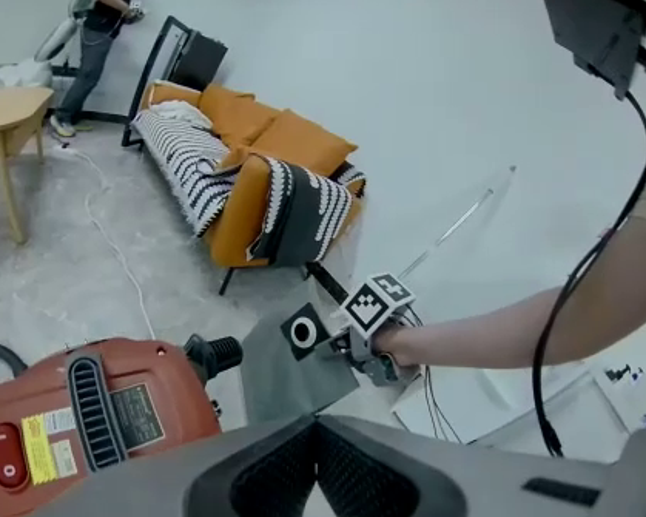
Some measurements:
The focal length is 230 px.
How far is pixel (134, 281) from me, looking through this camera?
It's roughly 71.4cm from the lens.

Is pixel (415, 111) less than 250cm from the camera?
yes

Please report the distance between the lens and pixel (255, 176).
67.5cm from the camera.

what depth is pixel (298, 101) at
About 146.7cm.

camera to pixel (381, 227) distance pls
Roughly 119.8cm.

Quick one: depth of pixel (210, 133)?
The depth is 140.3cm.

Tell me the distance from the viewpoint to pixel (208, 125).
Somewhere near 144.0cm.

